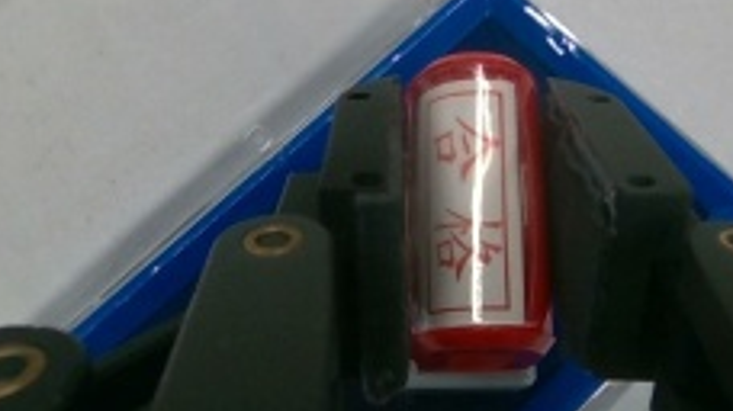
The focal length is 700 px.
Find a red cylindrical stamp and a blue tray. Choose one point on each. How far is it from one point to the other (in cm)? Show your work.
Red cylindrical stamp: pixel (477, 213), depth: about 10.2 cm
Blue tray: pixel (712, 187), depth: about 14.7 cm
Gap across the image: about 5.3 cm
Depth gap = 14.7 - 10.2 = 4.5 cm
Straight-line distance = sqrt(gap across the image^2 + depth gap^2) = sqrt(5.3^2 + 4.5^2) = 7.0 cm
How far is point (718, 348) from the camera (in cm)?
6.9
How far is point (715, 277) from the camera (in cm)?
7.3
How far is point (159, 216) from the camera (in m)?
0.167
